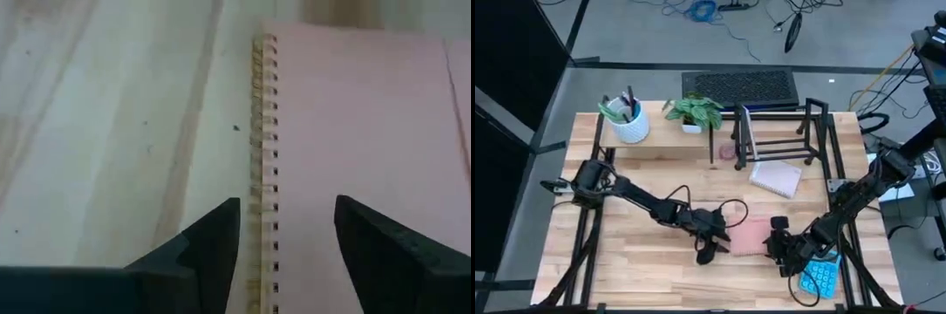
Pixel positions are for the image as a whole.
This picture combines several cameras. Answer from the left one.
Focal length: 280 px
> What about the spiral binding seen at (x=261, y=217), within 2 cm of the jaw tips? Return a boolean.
False
